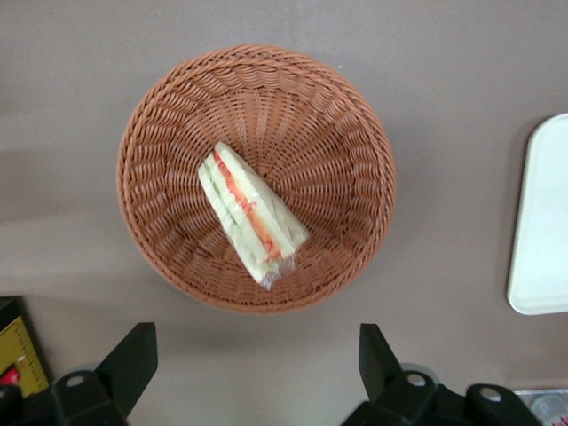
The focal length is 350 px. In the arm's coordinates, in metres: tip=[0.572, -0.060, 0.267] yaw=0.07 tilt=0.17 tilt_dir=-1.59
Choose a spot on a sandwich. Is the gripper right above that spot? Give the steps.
Sandwich: at (253, 216)
Where the gripper would land: (274, 214)
Offset right in the image ~ -0.020 m
Offset up in the image ~ -0.002 m
Image right, in the arm's axes = (cos(yaw), sin(yaw)) = (cos(0.07), sin(0.07)) = (0.998, 0.070)
Image up, in the arm's axes = (-sin(yaw), cos(yaw)) = (-0.070, 0.998)
Move = offset right * image right + offset up * image up = -0.020 * (0.998, 0.070) + (-0.002) * (-0.070, 0.998) = (-0.020, -0.003) m
Goal = tip + move = (0.572, -0.060) + (-0.020, -0.003) = (0.552, -0.063) m
Length of the move = sqrt((-0.020)**2 + (-0.003)**2) = 0.02022 m
Lined up (within 0.02 m)? 0.02022 >= 0.02, so no
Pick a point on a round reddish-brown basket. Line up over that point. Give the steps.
Round reddish-brown basket: at (355, 177)
Where the gripper would land: (274, 214)
Offset right in the image ~ 0.089 m
Offset up in the image ~ 0.017 m
Image right, in the arm's axes = (cos(yaw), sin(yaw)) = (cos(0.07), sin(0.07)) = (0.998, 0.070)
Image up, in the arm's axes = (-sin(yaw), cos(yaw)) = (-0.070, 0.998)
Move = offset right * image right + offset up * image up = 0.089 * (0.998, 0.070) + 0.017 * (-0.070, 0.998) = (0.088, 0.023) m
Goal = tip + move = (0.572, -0.060) + (0.088, 0.023) = (0.660, -0.037) m
Length of the move = sqrt(0.088**2 + 0.023**2) = 0.091 m
Lined up before moving (within 0.02 m)? 0.091 >= 0.02, so no
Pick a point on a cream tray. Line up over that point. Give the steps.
Cream tray: at (541, 222)
Where the gripper would land: (274, 214)
Offset right in the image ~ 0.329 m
Offset up in the image ~ -0.045 m
Image right, in the arm's axes = (cos(yaw), sin(yaw)) = (cos(0.07), sin(0.07)) = (0.998, 0.070)
Image up, in the arm's axes = (-sin(yaw), cos(yaw)) = (-0.070, 0.998)
Move = offset right * image right + offset up * image up = 0.329 * (0.998, 0.070) + (-0.045) * (-0.070, 0.998) = (0.331, -0.022) m
Goal = tip + move = (0.572, -0.060) + (0.331, -0.022) = (0.903, -0.082) m
Length of the move = sqrt(0.331**2 + (-0.022)**2) = 0.332 m
Lined up before moving (within 0.02 m)? 0.332 >= 0.02, so no
